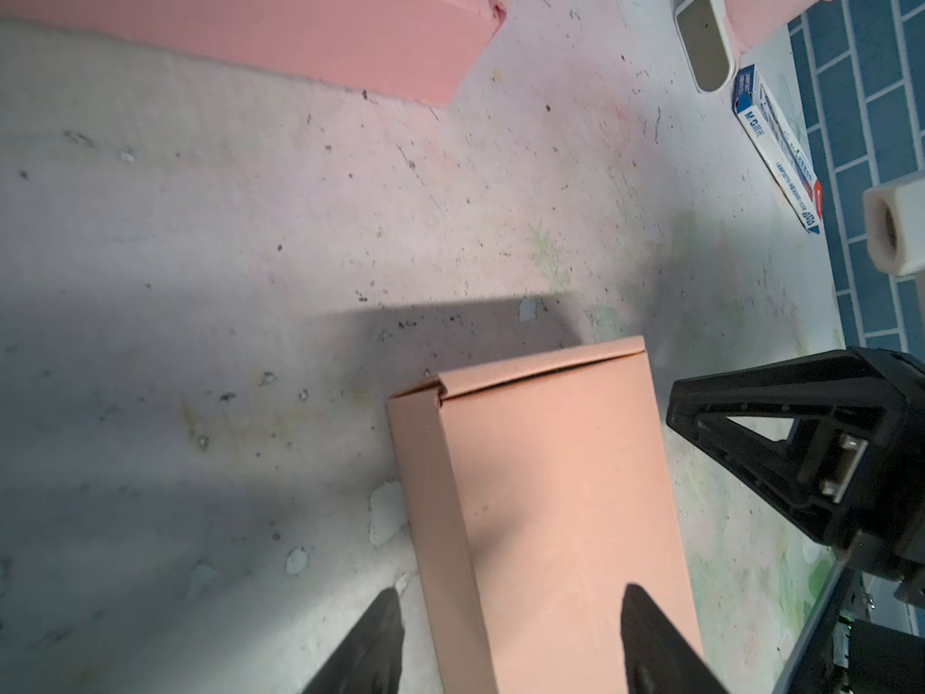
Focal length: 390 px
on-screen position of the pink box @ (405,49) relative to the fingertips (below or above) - Above.
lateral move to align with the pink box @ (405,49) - Left by 3.4 centimeters.
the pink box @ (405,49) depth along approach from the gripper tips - 10.8 centimeters.
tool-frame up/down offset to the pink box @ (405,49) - Up by 12.3 centimeters.
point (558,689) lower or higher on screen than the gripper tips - Lower.
